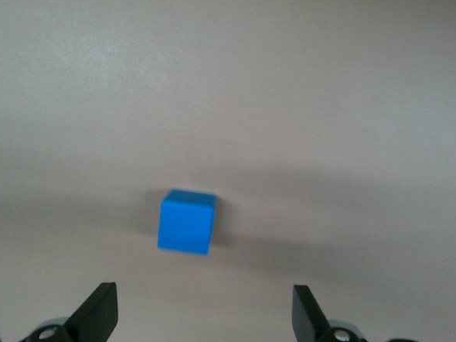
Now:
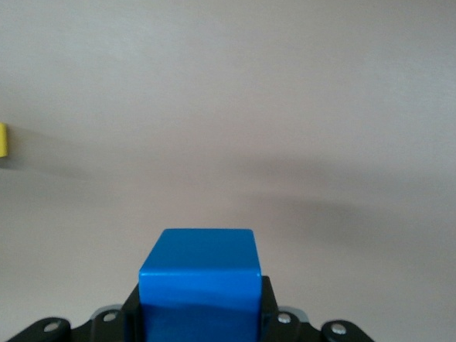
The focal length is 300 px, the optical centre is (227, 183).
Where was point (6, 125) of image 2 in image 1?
out of view
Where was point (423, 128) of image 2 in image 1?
[420, 196]
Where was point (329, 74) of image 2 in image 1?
[302, 126]
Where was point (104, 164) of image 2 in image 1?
[10, 230]
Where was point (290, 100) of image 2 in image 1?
[252, 157]
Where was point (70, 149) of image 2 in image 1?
out of view
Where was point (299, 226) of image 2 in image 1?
[265, 312]
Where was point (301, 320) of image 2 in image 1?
on the gripper
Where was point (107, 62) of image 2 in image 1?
[12, 100]
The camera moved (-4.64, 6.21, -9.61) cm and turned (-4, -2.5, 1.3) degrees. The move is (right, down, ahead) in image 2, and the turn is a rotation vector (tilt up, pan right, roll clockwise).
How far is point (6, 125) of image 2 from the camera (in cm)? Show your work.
In image 1: out of view, so can't triangulate
Depth by eye ≈ 43.1 cm
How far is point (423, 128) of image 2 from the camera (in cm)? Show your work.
In image 1: (420, 196)
Lens distortion: small
Without the rotation = (420, 196) rotated by (4, 2.5, -1.3) degrees = (439, 170)
Disparity in y = 170 - 128 = 42 px
Pixels from centre = 170 - 183 = -13 px
Depth = (focal length · move down - pixels from centre · move ahead) / disparity = (300 · 6.21 - (-13) · (-9.61)) / 42 = (1863 - 124.93) / 42 = 1738.07 / 42 = 41.4 cm
